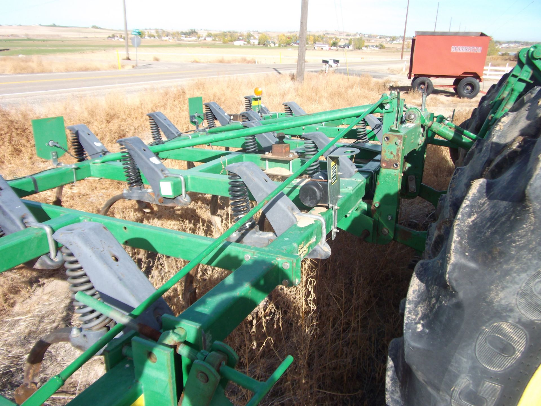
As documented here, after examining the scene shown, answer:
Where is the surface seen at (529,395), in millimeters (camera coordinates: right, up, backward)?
(828, -616, -1252)

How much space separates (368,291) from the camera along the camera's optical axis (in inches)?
131

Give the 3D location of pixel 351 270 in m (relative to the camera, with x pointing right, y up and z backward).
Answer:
(0.74, -0.62, -3.59)

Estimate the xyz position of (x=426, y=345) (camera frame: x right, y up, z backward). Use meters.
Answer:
(0.54, -0.49, -1.35)

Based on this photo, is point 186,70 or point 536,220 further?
point 186,70

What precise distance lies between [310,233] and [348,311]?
1.33 meters

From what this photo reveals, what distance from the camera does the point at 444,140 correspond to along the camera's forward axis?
4.18 meters

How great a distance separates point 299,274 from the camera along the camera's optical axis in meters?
1.63

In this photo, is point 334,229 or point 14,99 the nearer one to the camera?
point 334,229

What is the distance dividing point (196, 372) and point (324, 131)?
12.7 feet

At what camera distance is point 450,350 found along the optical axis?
51.4 inches

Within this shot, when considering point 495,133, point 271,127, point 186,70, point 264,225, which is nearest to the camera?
point 495,133

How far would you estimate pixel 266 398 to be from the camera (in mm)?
2404

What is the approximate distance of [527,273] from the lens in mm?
1188

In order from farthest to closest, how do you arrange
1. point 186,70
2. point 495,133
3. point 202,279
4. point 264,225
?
1. point 186,70
2. point 264,225
3. point 202,279
4. point 495,133

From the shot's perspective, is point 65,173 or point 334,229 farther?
point 65,173

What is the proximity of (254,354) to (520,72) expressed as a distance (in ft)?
10.3

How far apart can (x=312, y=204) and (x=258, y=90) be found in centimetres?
388

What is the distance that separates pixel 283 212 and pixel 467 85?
1760 centimetres

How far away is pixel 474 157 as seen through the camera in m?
2.25

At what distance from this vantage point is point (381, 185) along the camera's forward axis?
2744 millimetres

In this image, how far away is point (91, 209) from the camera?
471cm

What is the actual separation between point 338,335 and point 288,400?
2.17 feet
